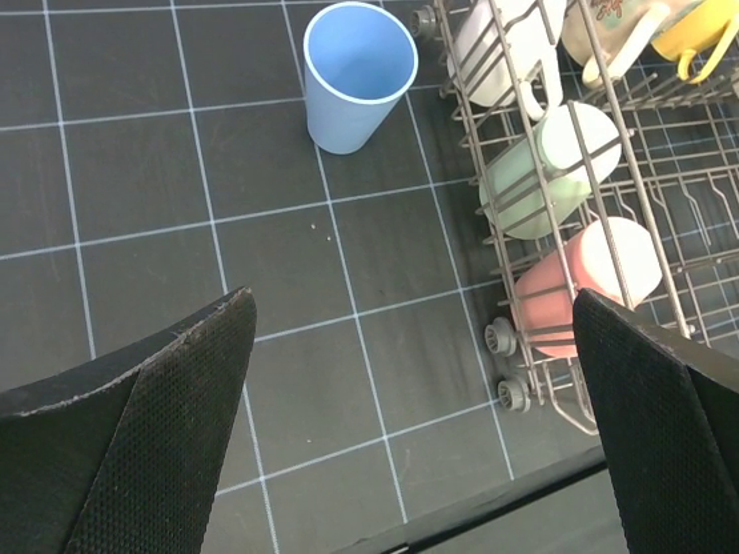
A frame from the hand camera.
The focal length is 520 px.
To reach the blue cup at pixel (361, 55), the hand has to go left.
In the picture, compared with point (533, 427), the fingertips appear higher.
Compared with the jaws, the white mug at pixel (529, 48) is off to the right.
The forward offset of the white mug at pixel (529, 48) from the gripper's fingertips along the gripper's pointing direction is 304 millimetres.
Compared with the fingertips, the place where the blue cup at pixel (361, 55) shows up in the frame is higher.
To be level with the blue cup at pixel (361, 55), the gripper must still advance 327 millimetres.
